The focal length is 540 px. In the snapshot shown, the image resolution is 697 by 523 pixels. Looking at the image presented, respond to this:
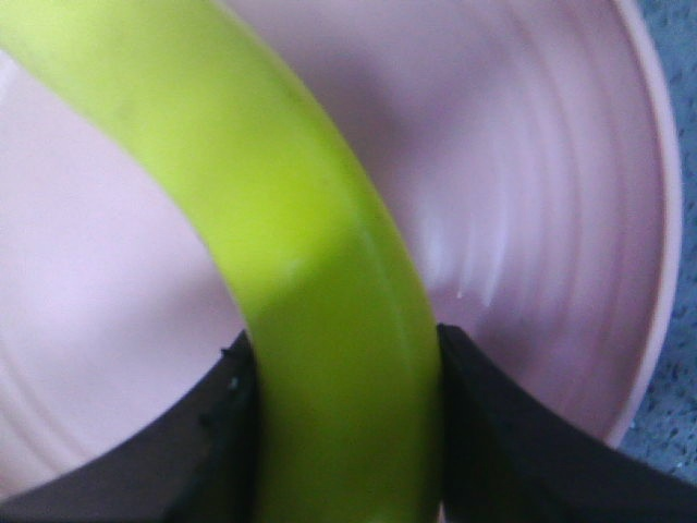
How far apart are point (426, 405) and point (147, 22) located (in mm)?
76

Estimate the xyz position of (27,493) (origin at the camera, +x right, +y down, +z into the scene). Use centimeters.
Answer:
(-3.6, 2.8, 6.1)

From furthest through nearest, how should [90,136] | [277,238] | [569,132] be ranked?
[90,136] > [569,132] > [277,238]

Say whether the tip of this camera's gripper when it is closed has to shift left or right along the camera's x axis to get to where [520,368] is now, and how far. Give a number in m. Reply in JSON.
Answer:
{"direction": "right", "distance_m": 0.042}

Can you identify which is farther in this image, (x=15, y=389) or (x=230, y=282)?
(x=15, y=389)

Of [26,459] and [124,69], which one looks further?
[26,459]

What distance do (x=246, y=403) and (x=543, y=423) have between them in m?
0.045

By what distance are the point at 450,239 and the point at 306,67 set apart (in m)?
0.059

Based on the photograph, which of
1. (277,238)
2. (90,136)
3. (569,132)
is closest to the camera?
(277,238)

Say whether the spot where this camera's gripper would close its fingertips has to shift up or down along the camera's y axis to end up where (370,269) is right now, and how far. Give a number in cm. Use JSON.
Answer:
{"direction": "up", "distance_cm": 2.8}

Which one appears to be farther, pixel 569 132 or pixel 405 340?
pixel 569 132

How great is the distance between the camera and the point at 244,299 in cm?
9.3

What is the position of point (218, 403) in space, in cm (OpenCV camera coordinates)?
(-2.0, 2.5, 8.2)

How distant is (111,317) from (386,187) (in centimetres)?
8.3

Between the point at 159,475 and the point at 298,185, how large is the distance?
46 millimetres

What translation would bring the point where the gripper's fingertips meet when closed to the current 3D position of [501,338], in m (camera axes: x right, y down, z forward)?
(0.038, -0.009, 0.017)

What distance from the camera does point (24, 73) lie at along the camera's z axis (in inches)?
5.72

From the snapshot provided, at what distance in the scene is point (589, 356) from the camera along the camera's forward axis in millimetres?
123

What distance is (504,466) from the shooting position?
6.3 cm

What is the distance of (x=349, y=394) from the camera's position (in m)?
0.088

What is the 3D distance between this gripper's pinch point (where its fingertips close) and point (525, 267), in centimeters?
5.3

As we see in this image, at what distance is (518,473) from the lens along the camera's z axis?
61mm

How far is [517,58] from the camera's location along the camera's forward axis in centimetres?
12.8

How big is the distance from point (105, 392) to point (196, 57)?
0.101 m

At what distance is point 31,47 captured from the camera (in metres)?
0.099

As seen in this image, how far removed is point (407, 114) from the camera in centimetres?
13.9

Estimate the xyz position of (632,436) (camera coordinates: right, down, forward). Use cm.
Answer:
(7.0, 4.9, 13.5)
